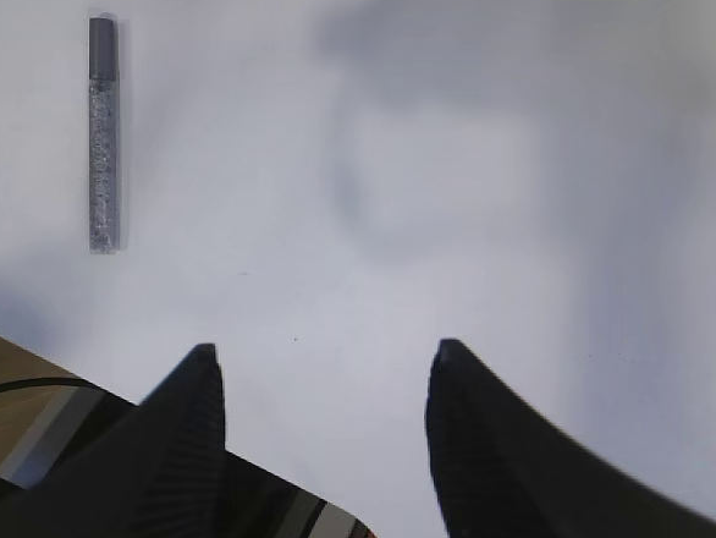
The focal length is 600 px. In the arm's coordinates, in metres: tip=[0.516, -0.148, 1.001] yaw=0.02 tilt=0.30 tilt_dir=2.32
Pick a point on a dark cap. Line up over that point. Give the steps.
Dark cap: pixel (103, 60)
Spot straight below the gripper: (392, 200)
Gap right in the picture ≈ -0.162 m
Gap up in the picture ≈ 0.074 m
Picture right, in the arm's axes = (cos(yaw), sin(yaw)) = (cos(0.02), sin(0.02)) = (1.000, 0.020)
Picture up, in the arm's axes = (-sin(yaw), cos(yaw)) = (-0.020, 1.000)
Move = gap right × picture right + gap up × picture up = -0.162 × (1.000, 0.020) + 0.074 × (-0.020, 1.000) = (-0.163, 0.071) m
Goal = tip + move = (0.516, -0.148) + (-0.163, 0.071) = (0.353, -0.077) m
Length of the move = √((-0.163)² + 0.071²) = 0.178 m
Lined up already (within 0.02 m)? 0.178 ≥ 0.02, so no
